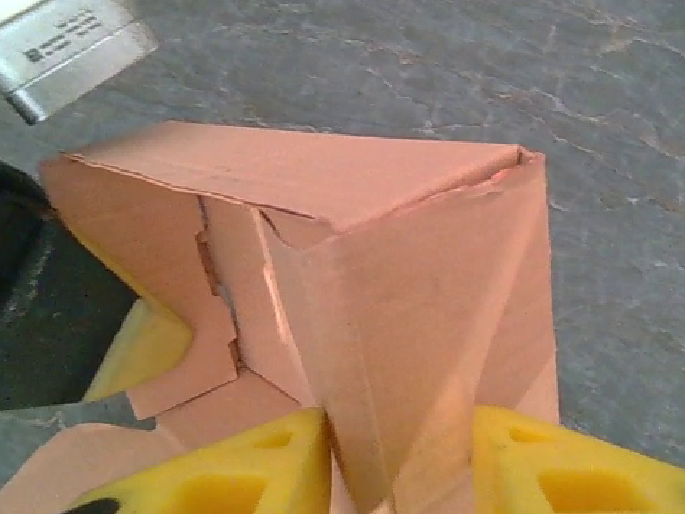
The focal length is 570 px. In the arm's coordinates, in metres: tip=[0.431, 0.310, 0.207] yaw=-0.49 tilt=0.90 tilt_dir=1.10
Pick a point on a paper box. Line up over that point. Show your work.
Paper box: pixel (360, 275)
Where the gripper would land: (399, 432)
Error right in the picture ≈ -0.004 m
Error up in the picture ≈ 0.017 m
Picture right, in the arm's axes = (cos(yaw), sin(yaw)) = (cos(-0.49), sin(-0.49)) = (0.882, -0.471)
Picture up, in the arm's axes = (-sin(yaw), cos(yaw)) = (0.471, 0.882)
Move = error right · picture right + error up · picture up = -0.004 · (0.882, -0.471) + 0.017 · (0.471, 0.882) = (0.004, 0.017) m
New position = tip + move = (0.431, 0.310) + (0.004, 0.017) = (0.435, 0.327) m
Distance to move = √(0.004² + 0.017²) = 0.017 m
Lined up to begin with (within 0.02 m)? 0.017 < 0.02, so yes
